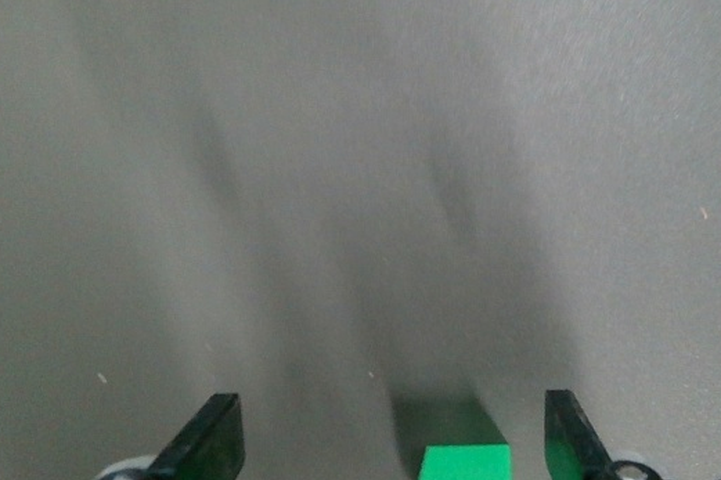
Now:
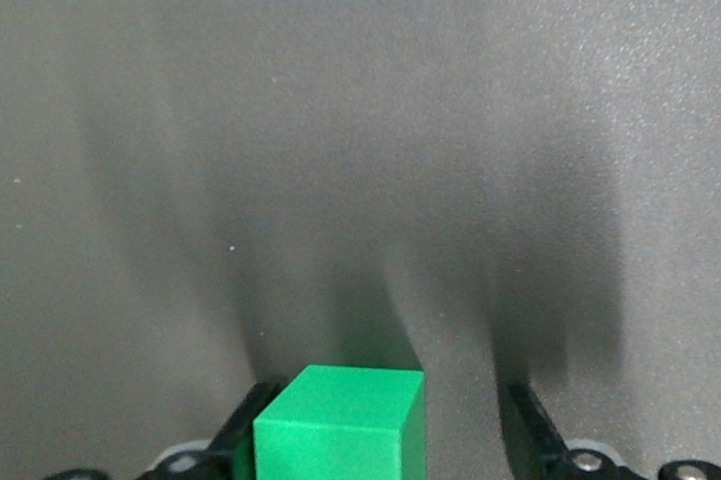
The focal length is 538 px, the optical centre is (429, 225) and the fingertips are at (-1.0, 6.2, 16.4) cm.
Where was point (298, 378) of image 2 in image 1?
[425, 458]
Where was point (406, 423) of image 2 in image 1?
out of view
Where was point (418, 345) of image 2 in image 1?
[500, 421]
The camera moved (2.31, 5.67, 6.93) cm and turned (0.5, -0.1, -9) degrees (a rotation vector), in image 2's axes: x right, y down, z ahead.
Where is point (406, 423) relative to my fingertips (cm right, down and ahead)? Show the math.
Match in image 1: out of view, so can't triangulate
Estimated depth ≈ 12.8 cm
Right of the camera = (x - centre x) * depth / focal length = (406 - 429) * 12.8 / 538 = -0.5 cm
Down from the camera = (y - centre y) * depth / focal length = (423 - 225) * 12.8 / 538 = 4.7 cm
From the fingertips = (right, down, depth) - fingertips = (-0.5, 4.7, 12.8) - (-1.0, 6.2, 16.4) = (0.5, -1.5, -3.6) cm
Between the fingers? maybe
